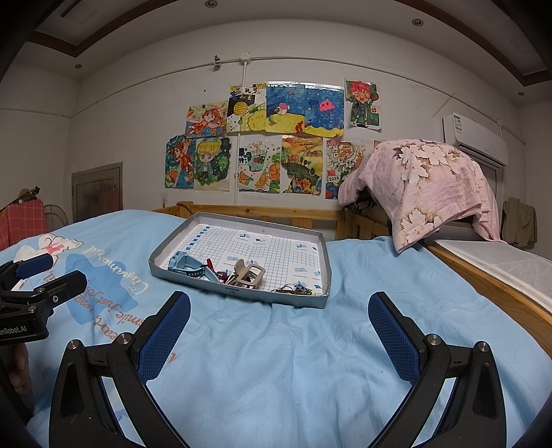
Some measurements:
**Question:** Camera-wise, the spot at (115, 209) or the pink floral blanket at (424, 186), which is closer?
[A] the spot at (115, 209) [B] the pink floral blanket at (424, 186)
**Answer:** [B] the pink floral blanket at (424, 186)

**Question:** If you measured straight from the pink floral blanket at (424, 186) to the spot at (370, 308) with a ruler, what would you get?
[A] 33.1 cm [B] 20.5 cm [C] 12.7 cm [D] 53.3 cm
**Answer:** [D] 53.3 cm

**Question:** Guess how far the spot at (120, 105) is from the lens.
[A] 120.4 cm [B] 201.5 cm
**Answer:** [A] 120.4 cm

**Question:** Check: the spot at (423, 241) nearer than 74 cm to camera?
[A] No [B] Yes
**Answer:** [B] Yes

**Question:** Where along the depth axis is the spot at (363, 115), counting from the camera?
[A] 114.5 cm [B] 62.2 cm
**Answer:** [A] 114.5 cm

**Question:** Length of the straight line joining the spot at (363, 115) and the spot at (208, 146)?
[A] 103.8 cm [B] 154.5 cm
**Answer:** [A] 103.8 cm

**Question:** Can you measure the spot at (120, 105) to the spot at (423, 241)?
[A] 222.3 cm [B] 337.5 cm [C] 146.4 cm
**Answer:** [A] 222.3 cm

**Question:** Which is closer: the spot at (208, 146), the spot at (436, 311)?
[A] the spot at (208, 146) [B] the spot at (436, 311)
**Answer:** [B] the spot at (436, 311)

